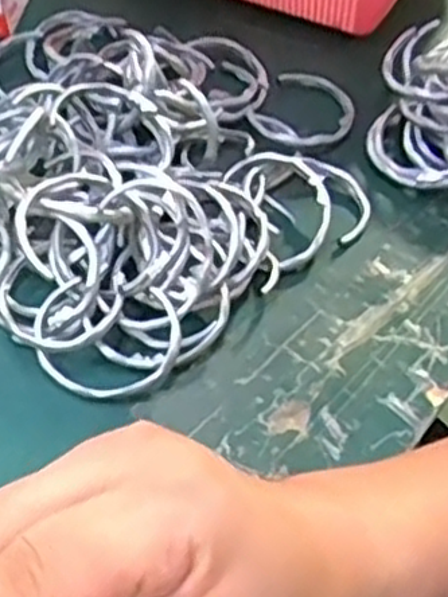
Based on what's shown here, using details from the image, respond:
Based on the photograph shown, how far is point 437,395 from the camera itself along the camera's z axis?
0.392 m

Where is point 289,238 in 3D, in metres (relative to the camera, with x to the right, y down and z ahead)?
(0.033, -0.030, 0.441)

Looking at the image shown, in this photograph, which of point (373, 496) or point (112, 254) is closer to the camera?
point (373, 496)

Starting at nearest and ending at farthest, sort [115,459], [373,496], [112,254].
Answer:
[115,459]
[373,496]
[112,254]

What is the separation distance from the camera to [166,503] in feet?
0.606

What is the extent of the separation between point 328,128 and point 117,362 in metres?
0.194

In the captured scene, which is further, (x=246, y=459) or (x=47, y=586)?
(x=246, y=459)

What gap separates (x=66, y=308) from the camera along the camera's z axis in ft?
1.252

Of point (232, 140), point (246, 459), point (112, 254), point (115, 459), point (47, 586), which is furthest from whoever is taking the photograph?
point (232, 140)

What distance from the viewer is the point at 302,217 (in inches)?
17.56

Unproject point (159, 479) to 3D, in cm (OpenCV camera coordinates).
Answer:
(-1.5, 4.1, 19.0)

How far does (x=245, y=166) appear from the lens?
1.476 ft

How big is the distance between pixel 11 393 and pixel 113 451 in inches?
7.24

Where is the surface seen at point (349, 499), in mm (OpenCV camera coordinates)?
(36, 59, 252)

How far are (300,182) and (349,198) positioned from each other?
0.029m

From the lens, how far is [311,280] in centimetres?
42.5

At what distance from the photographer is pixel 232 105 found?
480 mm

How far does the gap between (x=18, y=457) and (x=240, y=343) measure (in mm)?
116

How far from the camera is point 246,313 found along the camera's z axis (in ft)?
1.348

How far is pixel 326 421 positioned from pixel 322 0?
0.267 m

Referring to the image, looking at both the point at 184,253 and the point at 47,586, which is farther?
the point at 184,253

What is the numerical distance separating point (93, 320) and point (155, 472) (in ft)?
0.670

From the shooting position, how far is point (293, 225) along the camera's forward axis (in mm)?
446
